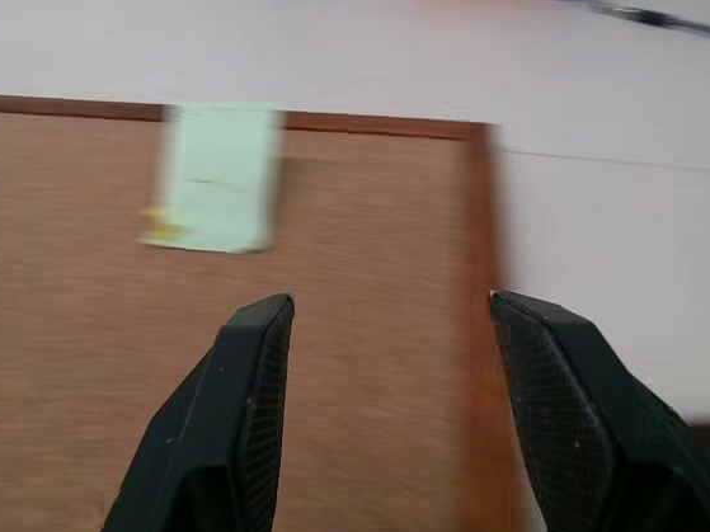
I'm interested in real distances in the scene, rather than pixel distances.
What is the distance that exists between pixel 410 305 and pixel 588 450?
121 mm

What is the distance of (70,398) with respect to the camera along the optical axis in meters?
0.155

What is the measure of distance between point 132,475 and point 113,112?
0.938 ft

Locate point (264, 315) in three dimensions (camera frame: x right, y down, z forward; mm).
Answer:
(-15, 8, 84)

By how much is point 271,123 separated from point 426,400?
0.467ft

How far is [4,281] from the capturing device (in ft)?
0.632

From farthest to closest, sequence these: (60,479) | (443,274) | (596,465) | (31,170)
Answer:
1. (31,170)
2. (443,274)
3. (60,479)
4. (596,465)

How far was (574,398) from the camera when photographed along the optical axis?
67 mm

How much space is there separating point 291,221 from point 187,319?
66mm

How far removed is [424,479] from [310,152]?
0.177 metres

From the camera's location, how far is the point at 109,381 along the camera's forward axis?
0.159 m

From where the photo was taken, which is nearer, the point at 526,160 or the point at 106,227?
the point at 106,227

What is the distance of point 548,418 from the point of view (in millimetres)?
76

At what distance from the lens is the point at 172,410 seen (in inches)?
2.62

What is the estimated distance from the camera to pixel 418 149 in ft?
0.870

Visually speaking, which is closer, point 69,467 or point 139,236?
point 69,467

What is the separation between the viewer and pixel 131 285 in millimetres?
192

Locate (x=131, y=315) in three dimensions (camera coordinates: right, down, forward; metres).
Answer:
(-0.082, 0.018, 0.180)

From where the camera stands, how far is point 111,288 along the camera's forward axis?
19.0 centimetres

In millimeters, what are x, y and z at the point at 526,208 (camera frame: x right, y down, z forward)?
(80, -27, 236)

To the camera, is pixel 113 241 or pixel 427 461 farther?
pixel 113 241

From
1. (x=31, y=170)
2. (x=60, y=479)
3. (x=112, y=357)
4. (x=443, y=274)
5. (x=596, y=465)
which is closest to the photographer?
(x=596, y=465)

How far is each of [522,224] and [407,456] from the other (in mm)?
128
